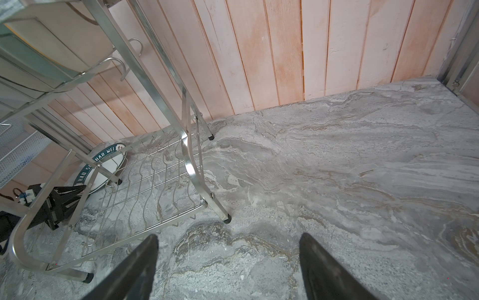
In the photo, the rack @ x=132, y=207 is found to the left of the gripper.
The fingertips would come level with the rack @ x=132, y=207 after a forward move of 25.9 centimetres.
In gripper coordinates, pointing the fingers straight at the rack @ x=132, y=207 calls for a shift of 25.5 centimetres to the left and 23.5 centimetres down.
